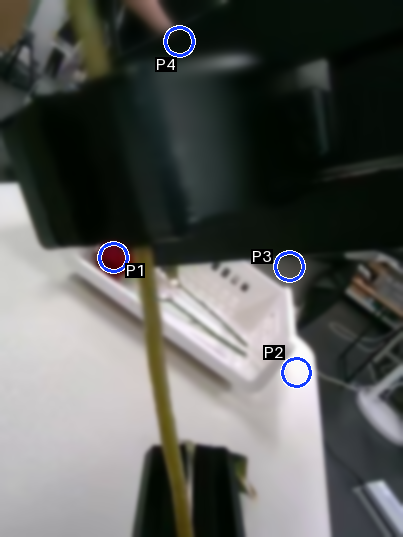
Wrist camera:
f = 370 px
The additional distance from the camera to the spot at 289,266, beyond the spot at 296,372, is 51 inches.
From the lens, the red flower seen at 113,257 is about 23 inches away.
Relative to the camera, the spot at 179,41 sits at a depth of 4 inches.
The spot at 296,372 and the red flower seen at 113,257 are 17 inches apart.
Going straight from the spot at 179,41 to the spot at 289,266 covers 79 inches.
